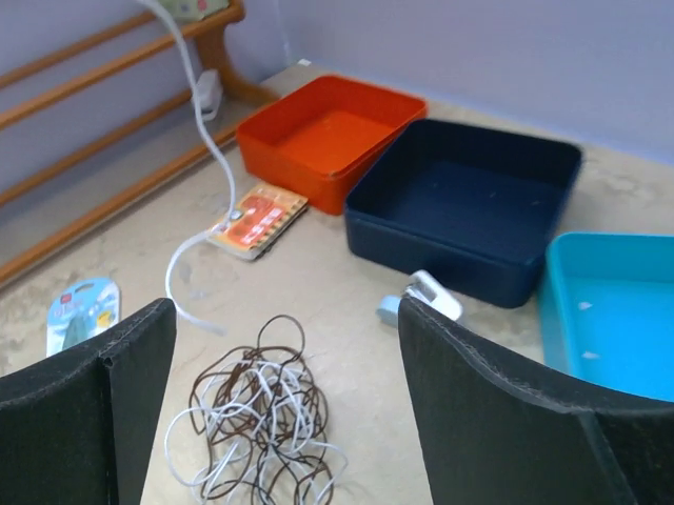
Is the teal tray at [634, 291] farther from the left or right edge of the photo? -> left
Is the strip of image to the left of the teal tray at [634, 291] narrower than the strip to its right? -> no
